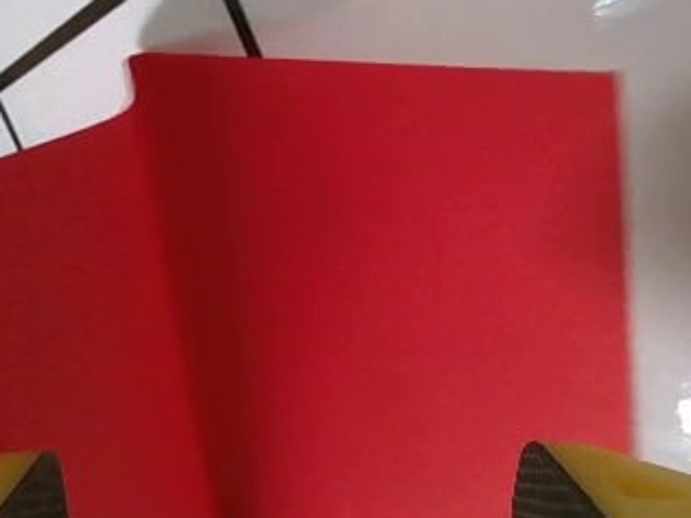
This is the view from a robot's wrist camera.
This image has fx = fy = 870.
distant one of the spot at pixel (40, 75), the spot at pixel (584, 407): The spot at pixel (40, 75)
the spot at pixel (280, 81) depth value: 0.138 m
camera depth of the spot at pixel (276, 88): 0.139 m
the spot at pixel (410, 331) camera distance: 0.143 m
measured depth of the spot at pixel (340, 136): 0.135 m
